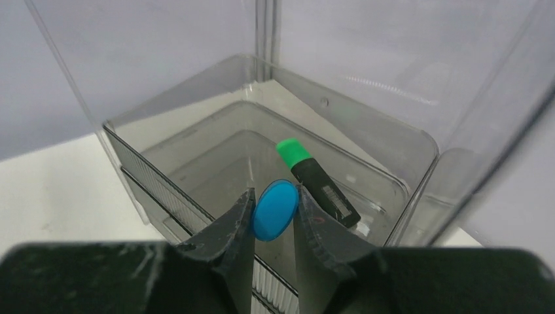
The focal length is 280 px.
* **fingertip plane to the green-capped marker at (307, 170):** 0.074m
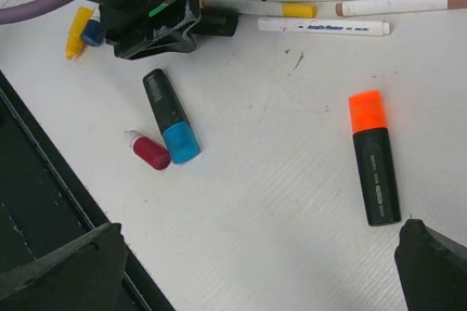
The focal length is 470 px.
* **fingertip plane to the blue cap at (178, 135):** 0.221m
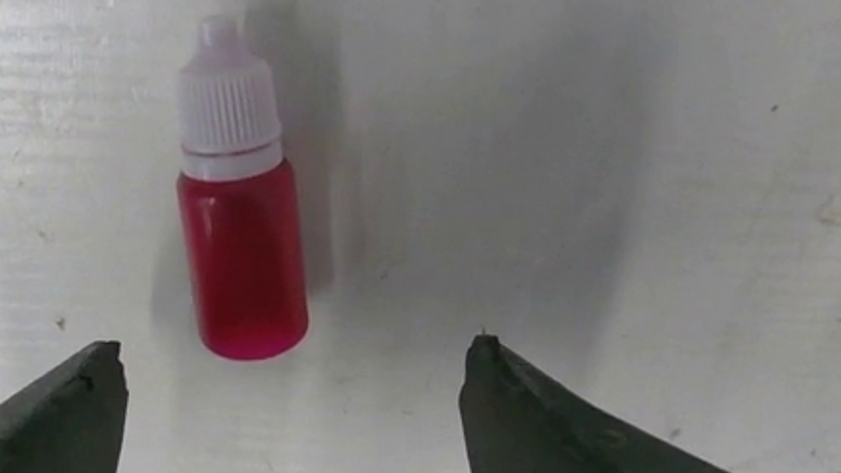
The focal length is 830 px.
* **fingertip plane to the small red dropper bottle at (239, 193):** 0.012m
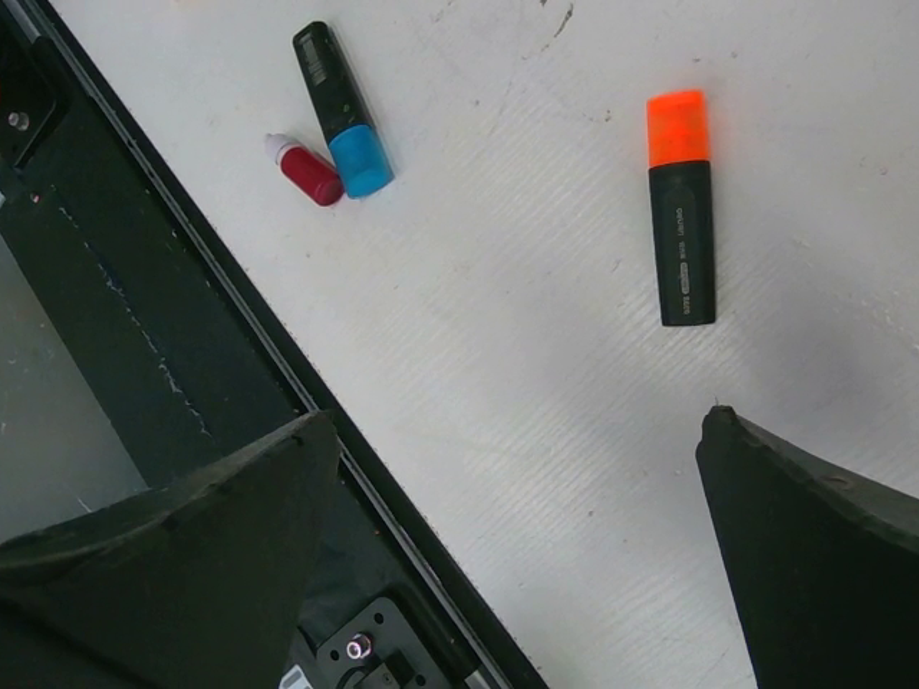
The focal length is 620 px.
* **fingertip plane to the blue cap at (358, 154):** 0.215m
